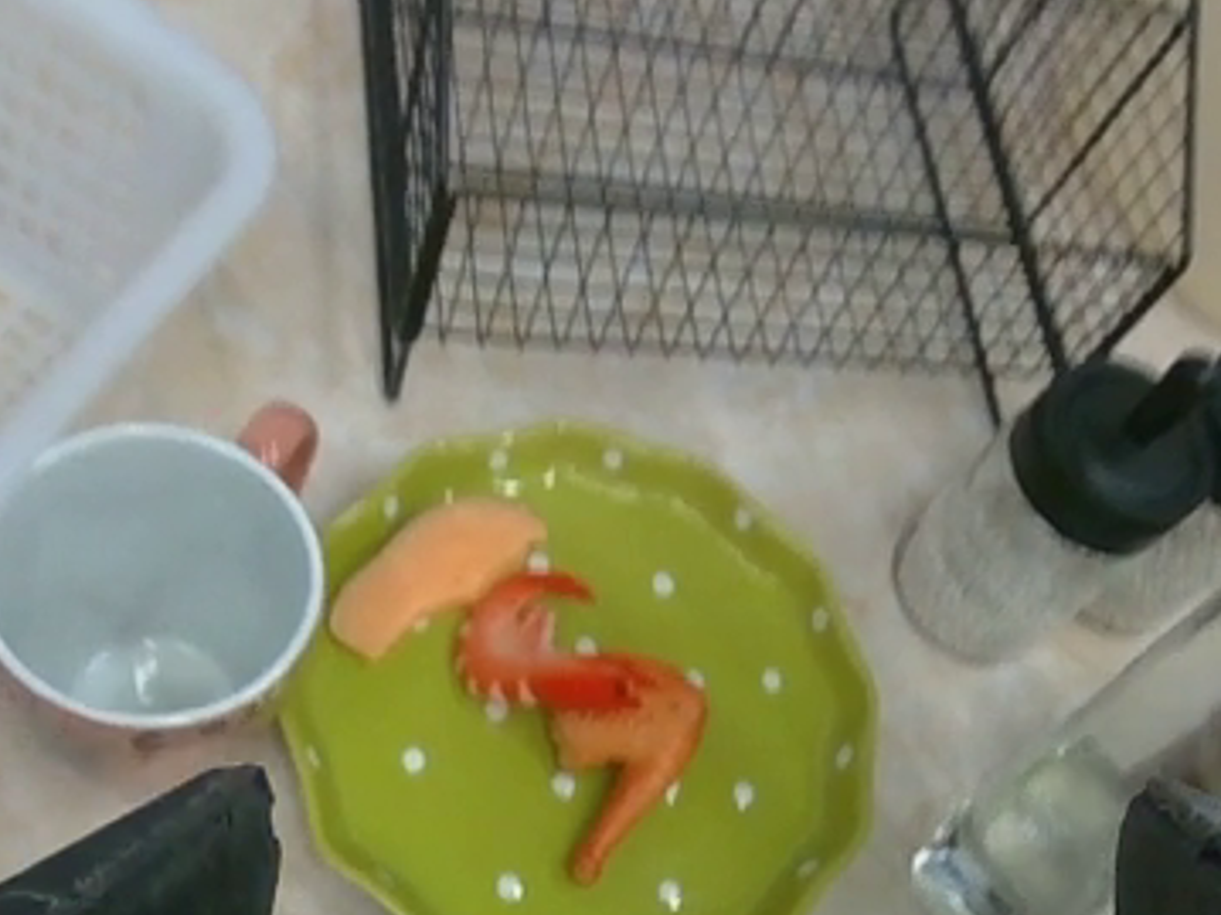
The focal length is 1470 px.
Coming at the bottle seen at (1083, 488) from the same side as the mug: is that the right or left in the camera image? Left
Suppose the planner flips the frame vertically. Which side, left or right, holds the mug? Left
To get the bottle seen at (1083, 488) out of the picture by the longest sideways route, do I slide it left or right? Left
